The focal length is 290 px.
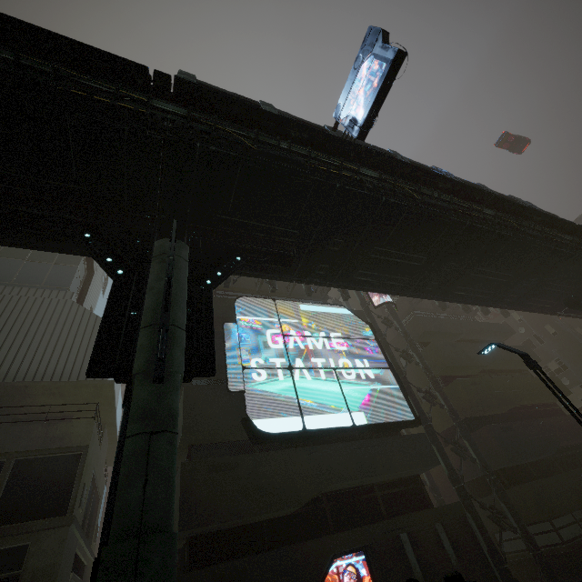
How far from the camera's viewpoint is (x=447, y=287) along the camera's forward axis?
46.8ft

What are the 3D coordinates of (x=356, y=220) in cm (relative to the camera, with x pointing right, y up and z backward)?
(230, 246, -1017)

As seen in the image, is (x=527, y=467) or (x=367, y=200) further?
(x=527, y=467)

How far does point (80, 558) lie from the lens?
49.2ft

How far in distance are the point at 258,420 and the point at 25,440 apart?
409 inches

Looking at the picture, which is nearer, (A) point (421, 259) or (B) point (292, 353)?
(A) point (421, 259)

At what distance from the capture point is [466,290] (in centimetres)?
1480

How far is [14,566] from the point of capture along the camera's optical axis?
10.3m

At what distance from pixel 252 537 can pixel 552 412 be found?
81.0ft

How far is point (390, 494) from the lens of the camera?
44.8ft

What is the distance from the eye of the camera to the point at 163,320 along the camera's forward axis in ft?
15.9

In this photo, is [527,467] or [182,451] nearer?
[182,451]

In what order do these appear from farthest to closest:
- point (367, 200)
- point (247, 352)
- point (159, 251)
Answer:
point (247, 352)
point (367, 200)
point (159, 251)

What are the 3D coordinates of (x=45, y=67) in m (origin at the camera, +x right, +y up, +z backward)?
(-5.15, 4.69, -6.11)

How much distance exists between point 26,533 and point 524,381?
1163 inches

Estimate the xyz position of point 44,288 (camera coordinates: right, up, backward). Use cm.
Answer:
(-1611, 15, -1898)

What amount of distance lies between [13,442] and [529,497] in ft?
81.1

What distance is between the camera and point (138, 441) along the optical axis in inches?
151

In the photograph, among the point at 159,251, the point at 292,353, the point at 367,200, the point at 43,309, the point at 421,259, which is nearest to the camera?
the point at 159,251

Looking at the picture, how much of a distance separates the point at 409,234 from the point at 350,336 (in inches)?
337

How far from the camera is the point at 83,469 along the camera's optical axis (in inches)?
503

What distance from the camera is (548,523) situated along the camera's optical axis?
14.5 m

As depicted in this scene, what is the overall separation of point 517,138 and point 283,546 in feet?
142
